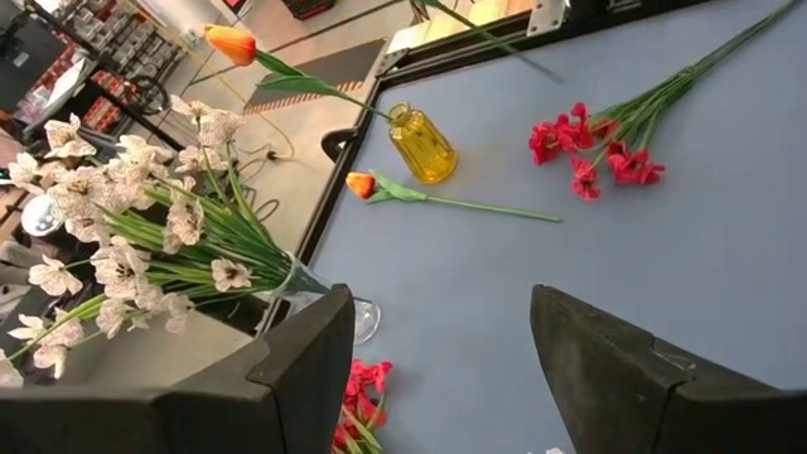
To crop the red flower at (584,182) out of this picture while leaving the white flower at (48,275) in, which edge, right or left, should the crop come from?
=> Right.
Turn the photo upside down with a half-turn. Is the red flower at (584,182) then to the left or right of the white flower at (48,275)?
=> Left.
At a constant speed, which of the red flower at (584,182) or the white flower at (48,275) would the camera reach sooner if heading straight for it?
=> The white flower.
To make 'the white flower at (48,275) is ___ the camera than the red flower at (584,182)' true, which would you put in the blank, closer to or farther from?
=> Closer to.
